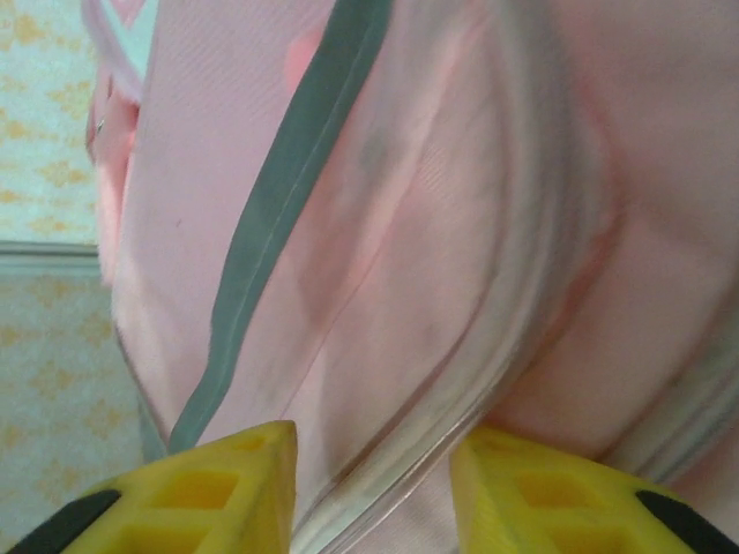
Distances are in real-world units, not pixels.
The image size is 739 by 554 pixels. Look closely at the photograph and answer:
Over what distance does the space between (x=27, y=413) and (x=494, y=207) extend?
782 mm

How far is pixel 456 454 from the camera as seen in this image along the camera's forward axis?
85 millimetres

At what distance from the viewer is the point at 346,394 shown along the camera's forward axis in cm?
9.8

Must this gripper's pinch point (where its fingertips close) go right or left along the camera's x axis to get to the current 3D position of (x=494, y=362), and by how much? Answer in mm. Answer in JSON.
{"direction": "right", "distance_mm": 20}

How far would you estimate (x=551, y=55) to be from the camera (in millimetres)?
66

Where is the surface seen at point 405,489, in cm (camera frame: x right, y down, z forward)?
(0.6, 4.2, 8.6)

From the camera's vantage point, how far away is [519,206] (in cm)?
7.0

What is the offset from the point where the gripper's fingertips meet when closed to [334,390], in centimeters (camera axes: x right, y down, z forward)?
(-0.9, -0.9, 0.9)

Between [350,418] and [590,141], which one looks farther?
[350,418]

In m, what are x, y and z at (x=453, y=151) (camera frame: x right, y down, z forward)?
(0.014, -0.021, 0.077)

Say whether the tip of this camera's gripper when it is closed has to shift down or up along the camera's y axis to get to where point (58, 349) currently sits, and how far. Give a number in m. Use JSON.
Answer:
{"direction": "down", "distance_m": 0.080}

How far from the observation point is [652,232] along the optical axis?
0.069 meters

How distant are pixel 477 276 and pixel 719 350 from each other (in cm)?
3.7

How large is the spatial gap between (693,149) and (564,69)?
2.2 centimetres

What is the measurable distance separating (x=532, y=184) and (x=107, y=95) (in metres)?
0.201

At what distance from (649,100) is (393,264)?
0.049 m

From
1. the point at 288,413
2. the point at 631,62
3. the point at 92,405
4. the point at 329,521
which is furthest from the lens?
the point at 92,405

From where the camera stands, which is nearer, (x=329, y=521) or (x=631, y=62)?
(x=631, y=62)

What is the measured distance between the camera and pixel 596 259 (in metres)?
0.071

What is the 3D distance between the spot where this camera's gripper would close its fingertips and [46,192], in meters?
0.662

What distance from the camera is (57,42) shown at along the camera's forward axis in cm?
39.0

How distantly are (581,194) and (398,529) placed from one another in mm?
75

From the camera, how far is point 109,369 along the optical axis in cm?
71.2

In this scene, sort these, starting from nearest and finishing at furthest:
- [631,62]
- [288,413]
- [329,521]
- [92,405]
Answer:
[631,62] < [329,521] < [288,413] < [92,405]

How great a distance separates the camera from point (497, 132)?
72mm

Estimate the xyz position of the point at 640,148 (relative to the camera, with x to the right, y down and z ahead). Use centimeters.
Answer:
(4.0, -1.9, 6.7)
